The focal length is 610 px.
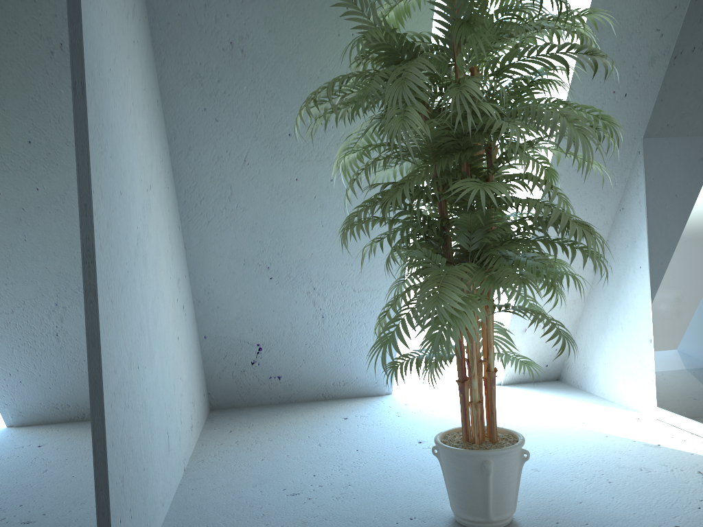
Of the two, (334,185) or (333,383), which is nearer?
(334,185)

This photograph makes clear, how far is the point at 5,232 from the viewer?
1.00 m

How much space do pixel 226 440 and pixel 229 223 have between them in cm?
107

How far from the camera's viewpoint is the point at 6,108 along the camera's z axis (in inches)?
40.4

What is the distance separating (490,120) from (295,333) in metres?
2.07

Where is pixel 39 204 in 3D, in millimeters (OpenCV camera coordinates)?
(-590, -111, 1151)

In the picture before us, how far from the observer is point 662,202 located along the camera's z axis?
2.82 metres

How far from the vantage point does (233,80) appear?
251 cm

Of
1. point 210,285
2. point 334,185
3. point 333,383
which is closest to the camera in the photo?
point 334,185

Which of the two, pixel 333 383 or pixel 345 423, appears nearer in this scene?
pixel 345 423

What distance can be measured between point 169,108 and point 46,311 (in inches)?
62.2

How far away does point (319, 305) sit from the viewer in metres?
3.30

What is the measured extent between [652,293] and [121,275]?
2434mm

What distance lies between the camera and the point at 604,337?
338cm

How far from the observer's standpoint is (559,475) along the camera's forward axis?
2285 millimetres

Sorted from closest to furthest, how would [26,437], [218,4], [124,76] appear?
1. [26,437]
2. [124,76]
3. [218,4]

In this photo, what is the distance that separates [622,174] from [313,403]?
2148 millimetres

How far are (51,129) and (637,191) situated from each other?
268 centimetres

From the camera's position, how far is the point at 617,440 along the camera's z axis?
2665 millimetres

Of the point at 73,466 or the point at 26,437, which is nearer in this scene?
the point at 26,437

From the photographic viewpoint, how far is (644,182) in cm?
294

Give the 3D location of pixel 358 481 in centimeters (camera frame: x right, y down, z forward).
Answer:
(3, 84, 234)

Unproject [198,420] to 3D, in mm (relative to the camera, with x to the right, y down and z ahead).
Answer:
(-780, 801, 3095)
